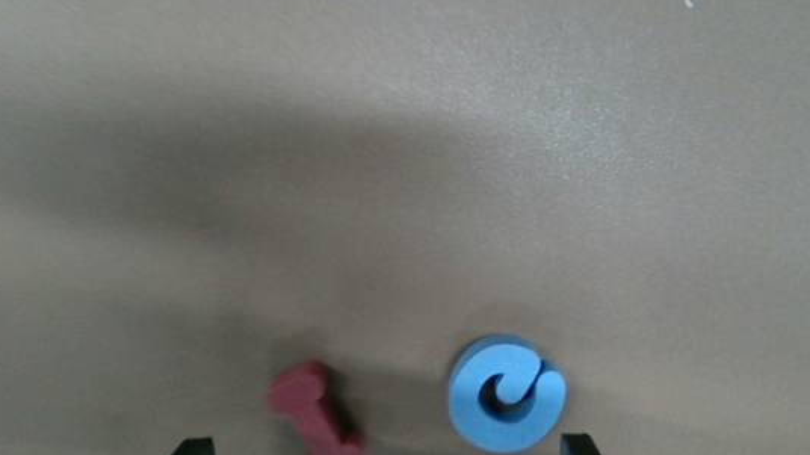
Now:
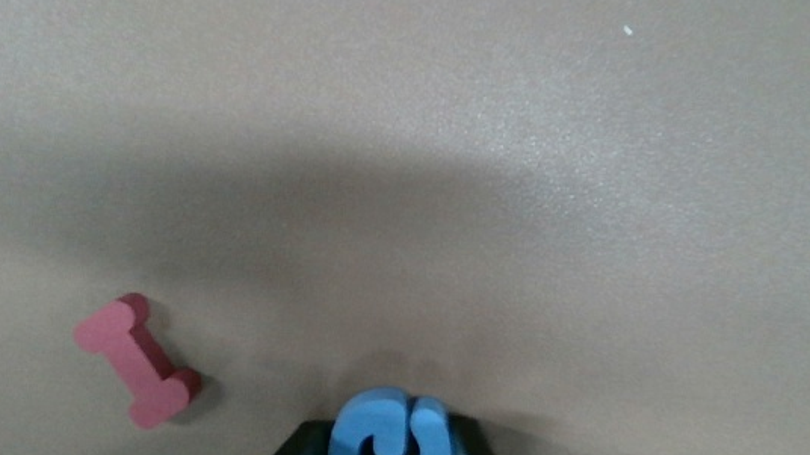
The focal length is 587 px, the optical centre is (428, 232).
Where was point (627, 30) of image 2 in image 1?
[687, 4]
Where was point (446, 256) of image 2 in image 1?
[514, 214]
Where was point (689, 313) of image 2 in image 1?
[732, 266]
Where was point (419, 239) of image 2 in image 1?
[489, 198]
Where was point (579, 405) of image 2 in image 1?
[630, 349]
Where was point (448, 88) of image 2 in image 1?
[519, 57]
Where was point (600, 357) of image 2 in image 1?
[651, 306]
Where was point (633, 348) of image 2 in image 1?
[681, 298]
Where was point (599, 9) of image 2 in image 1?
out of view
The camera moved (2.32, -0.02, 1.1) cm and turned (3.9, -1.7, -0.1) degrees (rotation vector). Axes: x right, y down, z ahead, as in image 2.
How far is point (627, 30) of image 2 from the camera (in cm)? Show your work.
Same point in image 1: (687, 4)
Lens distortion: small
With the camera's turn undone = (687, 4) rotated by (-3.9, 1.7, 0.1) degrees = (702, 47)
Disparity in x = 702 - 627 = 75 px
Pixels from centre = 702 - 428 = 274 px
Depth = (focal length · move right - pixels from centre · move ahead) / disparity = (587 · 2.32 - 274 · 1.1) / 75 = (1361.84 - 301.4) / 75 = 1060.44 / 75 = 14.1 cm
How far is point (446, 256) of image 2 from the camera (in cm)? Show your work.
Same point in image 1: (514, 214)
Lens distortion: small
With the camera's turn undone = (514, 214) rotated by (-3.9, 1.7, 0.1) degrees = (532, 254)
Disparity in x = 532 - 446 = 86 px
Pixels from centre = 532 - 428 = 104 px
Depth = (focal length · move right - pixels from centre · move ahead) / disparity = (587 · 2.32 - 104 · 1.1) / 86 = (1361.84 - 114.4) / 86 = 1247.44 / 86 = 14.5 cm
